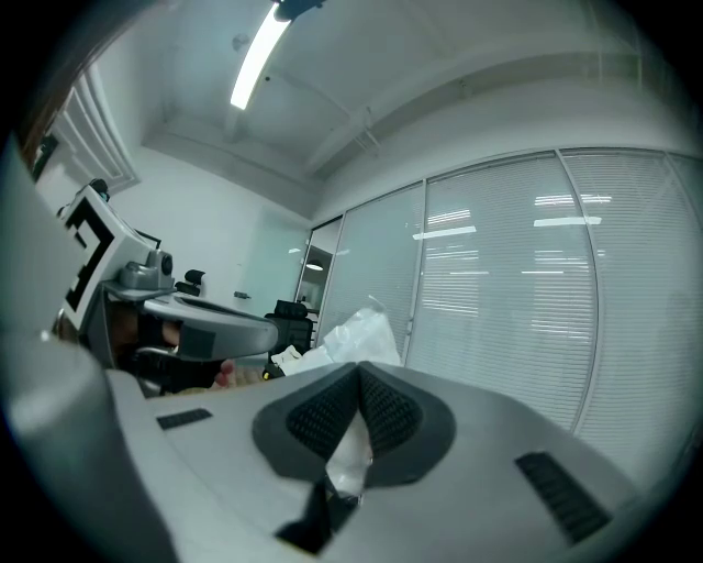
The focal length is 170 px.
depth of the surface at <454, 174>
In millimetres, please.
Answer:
1090
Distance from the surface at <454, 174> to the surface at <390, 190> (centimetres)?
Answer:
63.6
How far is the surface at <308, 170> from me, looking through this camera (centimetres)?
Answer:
255.5
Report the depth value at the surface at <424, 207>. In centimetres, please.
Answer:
123.1
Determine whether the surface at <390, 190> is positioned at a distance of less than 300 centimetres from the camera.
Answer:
Yes
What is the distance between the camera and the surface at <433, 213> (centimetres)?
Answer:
116.8
